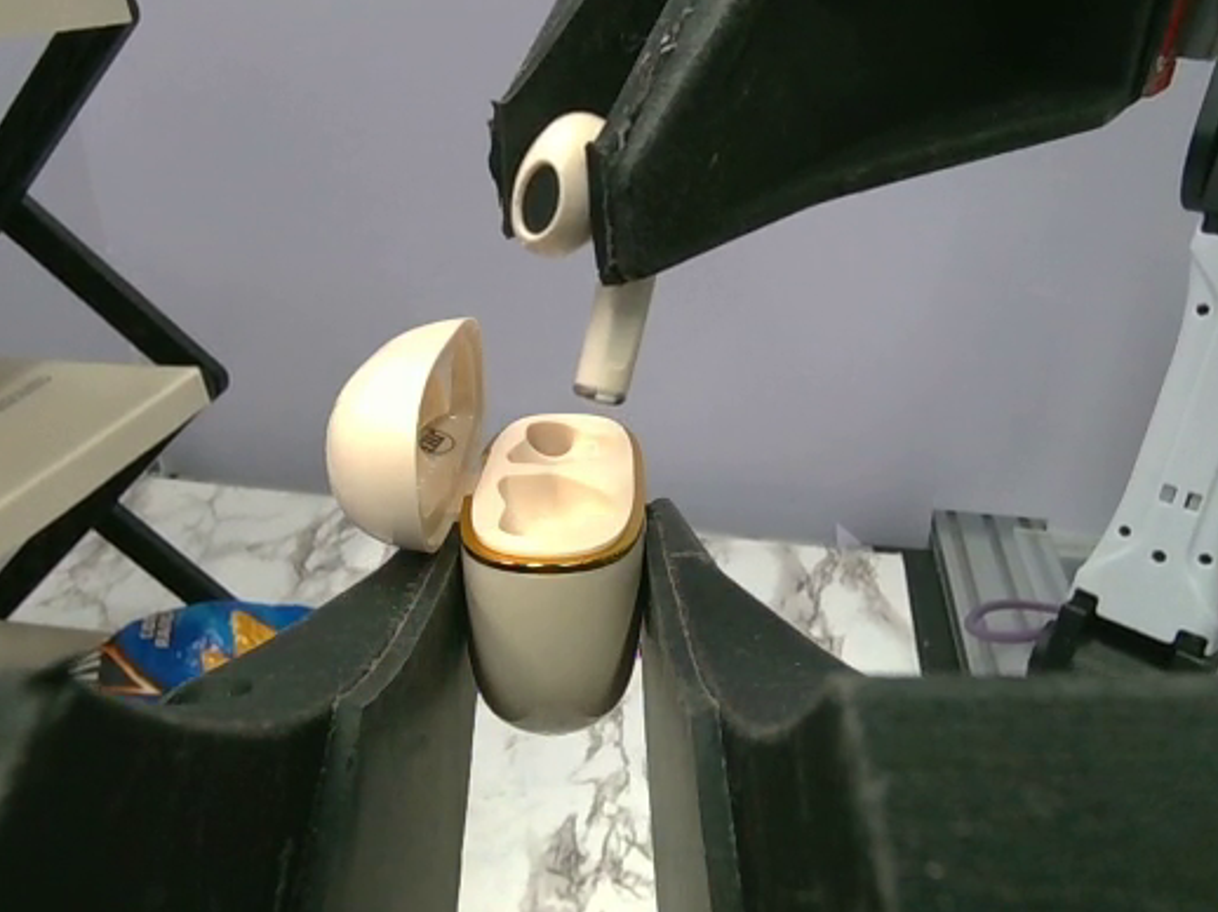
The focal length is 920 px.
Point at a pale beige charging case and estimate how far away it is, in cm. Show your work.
Pixel: (551, 513)
Edge pixels: (390, 341), (631, 666)
Span in pixels = √((631 − 390)² + (666 − 341)²) = 405 px
Actual span ≈ 5.1 cm
Distance = focal length × actual span ÷ span in pixels = 920 × 5.1 ÷ 405 = 11.6 cm
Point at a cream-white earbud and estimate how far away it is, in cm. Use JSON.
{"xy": [551, 193], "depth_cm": 9.5}
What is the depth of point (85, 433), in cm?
44.8
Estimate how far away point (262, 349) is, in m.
0.84
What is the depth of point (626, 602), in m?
0.11
